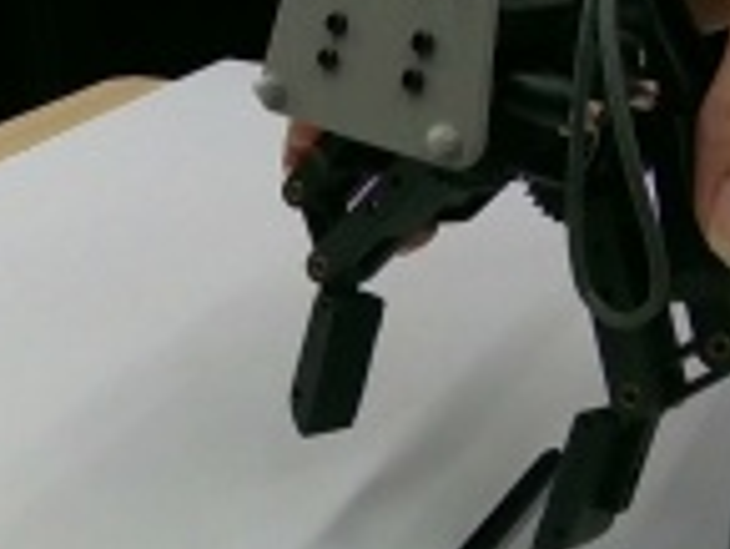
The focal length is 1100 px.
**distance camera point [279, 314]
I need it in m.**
0.433 m

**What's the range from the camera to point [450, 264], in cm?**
47.5 cm

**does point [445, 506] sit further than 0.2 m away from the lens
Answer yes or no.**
yes

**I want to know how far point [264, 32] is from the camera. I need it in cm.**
137.5 cm

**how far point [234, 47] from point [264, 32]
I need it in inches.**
2.1 in

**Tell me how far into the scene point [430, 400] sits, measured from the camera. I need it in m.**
0.381 m

